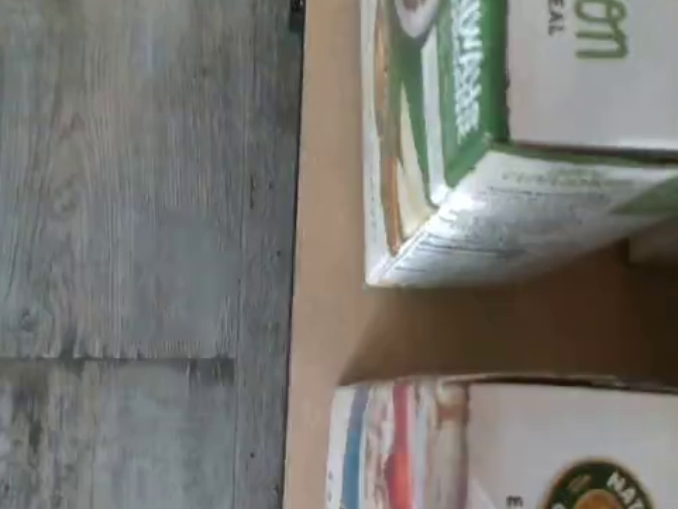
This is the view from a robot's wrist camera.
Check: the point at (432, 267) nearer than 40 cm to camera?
Yes
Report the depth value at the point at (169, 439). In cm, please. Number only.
41.1
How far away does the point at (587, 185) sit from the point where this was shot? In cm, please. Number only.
16.8
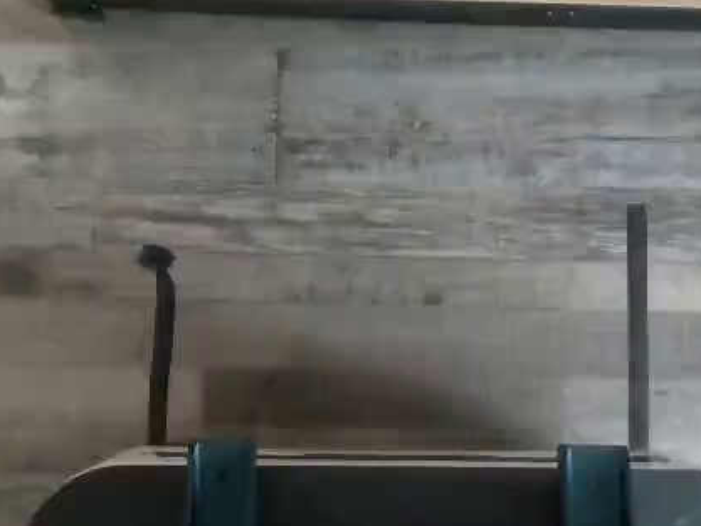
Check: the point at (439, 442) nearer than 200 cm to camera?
Yes
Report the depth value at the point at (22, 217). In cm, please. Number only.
99.4
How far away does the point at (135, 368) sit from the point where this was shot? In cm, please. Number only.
98.5
